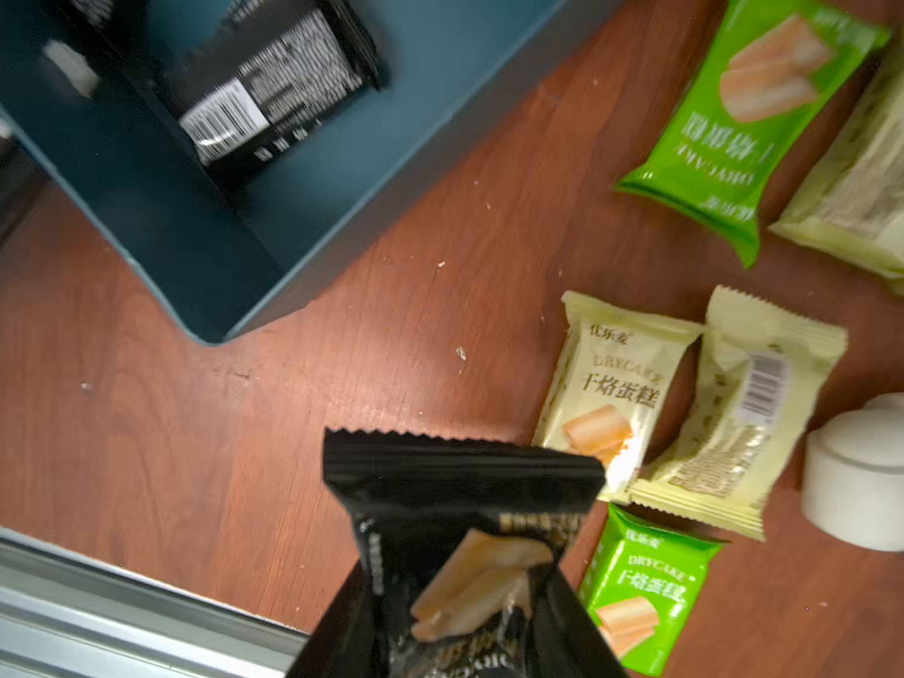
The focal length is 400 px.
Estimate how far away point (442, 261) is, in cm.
16.3
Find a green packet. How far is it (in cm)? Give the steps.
Location: (644, 575)
Edge pixels: (586, 573), (690, 610)
Span in pixels = √((690 − 586)² + (610 − 573)²) = 110 px
True span ≈ 4.7 cm
Depth = focal length × true span ÷ span in pixels = 400 × 4.7 ÷ 110 = 17.1 cm
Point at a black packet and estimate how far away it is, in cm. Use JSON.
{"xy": [376, 667], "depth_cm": 7.2}
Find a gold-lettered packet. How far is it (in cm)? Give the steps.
Location: (771, 353)
Edge pixels: (695, 518), (784, 310)
Span in pixels = √((784 − 695)² + (518 − 310)²) = 226 px
True span ≈ 8.1 cm
Depth = focal length × true span ÷ span in pixels = 400 × 8.1 ÷ 226 = 14.3 cm
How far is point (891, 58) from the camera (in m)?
0.132
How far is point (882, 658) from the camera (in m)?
0.196
